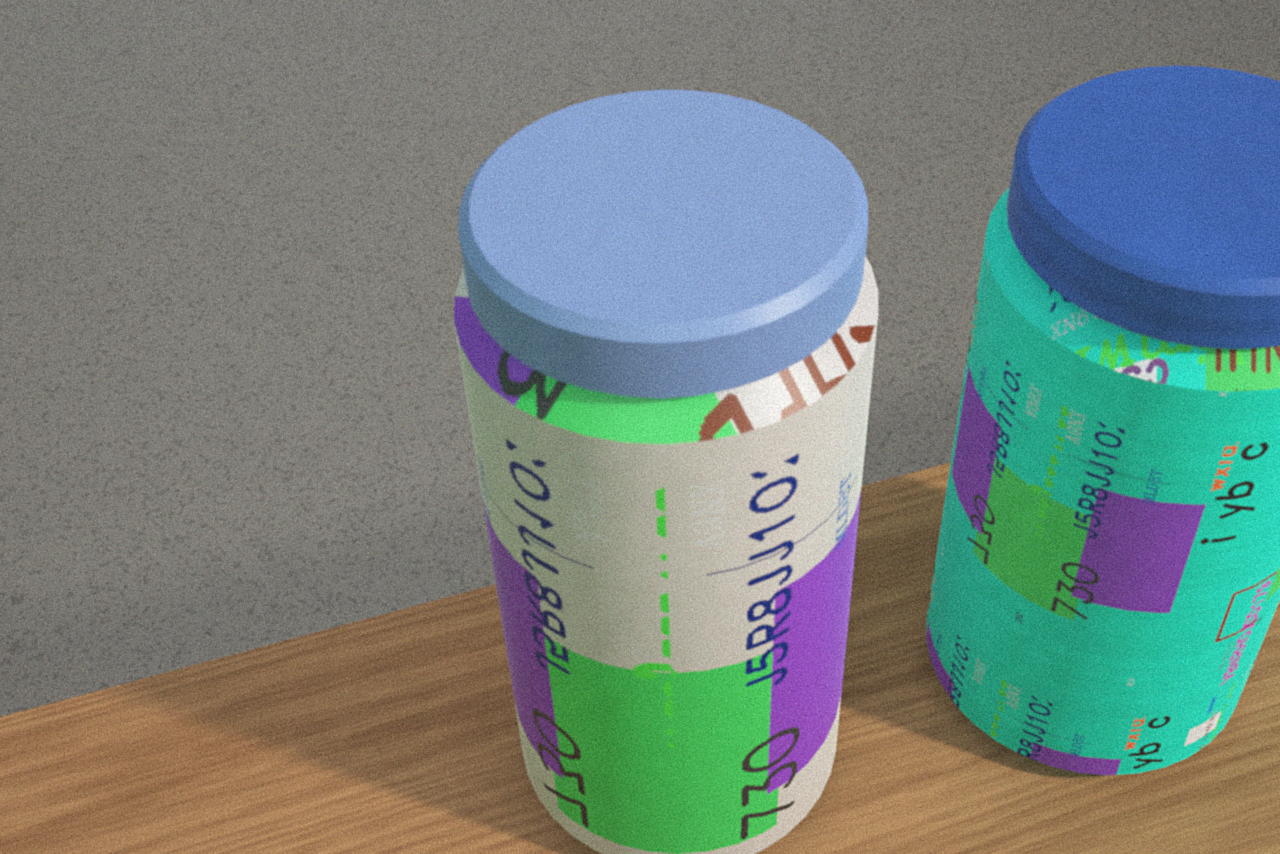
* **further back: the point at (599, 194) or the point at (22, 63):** the point at (22, 63)
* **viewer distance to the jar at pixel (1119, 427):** 26.7 centimetres
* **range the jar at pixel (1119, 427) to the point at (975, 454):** 4.1 centimetres
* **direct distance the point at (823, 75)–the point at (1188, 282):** 202.9 centimetres
